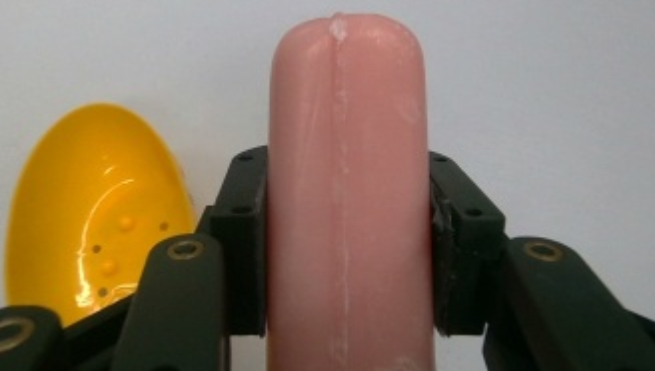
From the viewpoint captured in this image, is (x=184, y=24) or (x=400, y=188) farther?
(x=184, y=24)

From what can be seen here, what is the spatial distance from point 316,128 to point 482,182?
185 mm

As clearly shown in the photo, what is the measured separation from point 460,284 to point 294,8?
0.24 metres

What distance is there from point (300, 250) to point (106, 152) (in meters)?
0.15

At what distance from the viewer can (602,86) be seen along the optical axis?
0.880 ft

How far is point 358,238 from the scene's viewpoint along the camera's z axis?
0.08 meters

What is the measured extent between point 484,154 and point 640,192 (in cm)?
8.7

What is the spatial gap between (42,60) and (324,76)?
0.25m

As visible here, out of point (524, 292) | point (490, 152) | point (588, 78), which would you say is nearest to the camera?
point (524, 292)

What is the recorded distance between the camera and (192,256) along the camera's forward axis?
0.07 metres

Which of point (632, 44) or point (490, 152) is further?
point (632, 44)

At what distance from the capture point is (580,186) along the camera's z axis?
9.61 inches

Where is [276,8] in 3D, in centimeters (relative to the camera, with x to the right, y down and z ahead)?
(-3.3, -11.4, 27.9)

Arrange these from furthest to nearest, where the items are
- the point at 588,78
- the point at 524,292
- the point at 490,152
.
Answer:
the point at 588,78 > the point at 490,152 > the point at 524,292

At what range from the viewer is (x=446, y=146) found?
24.9cm

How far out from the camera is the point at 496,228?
3.04 inches

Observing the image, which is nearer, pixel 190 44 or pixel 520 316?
pixel 520 316

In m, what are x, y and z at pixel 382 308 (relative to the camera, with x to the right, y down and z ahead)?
(0.010, 0.022, 0.076)

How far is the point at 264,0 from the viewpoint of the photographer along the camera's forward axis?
0.924 feet

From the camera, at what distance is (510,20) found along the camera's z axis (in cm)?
28.4

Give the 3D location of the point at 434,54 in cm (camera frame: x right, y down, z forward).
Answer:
(6.6, -8.1, 27.2)

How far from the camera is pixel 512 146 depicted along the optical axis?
0.823 ft
